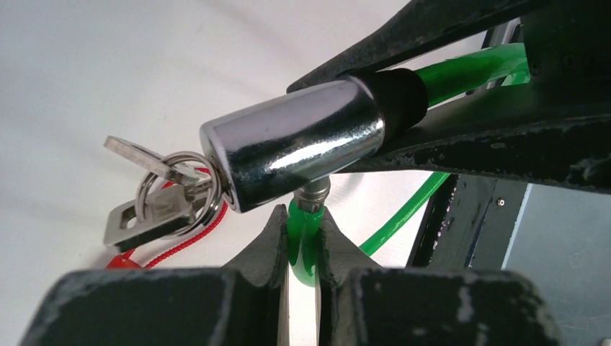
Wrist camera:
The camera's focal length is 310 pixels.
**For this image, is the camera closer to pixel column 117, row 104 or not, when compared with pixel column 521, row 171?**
no

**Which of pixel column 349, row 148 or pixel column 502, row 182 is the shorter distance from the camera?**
pixel column 349, row 148

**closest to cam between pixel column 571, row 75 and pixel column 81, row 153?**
pixel column 571, row 75

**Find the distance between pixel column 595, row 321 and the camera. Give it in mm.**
498

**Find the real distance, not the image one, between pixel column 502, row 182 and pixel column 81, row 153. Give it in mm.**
477

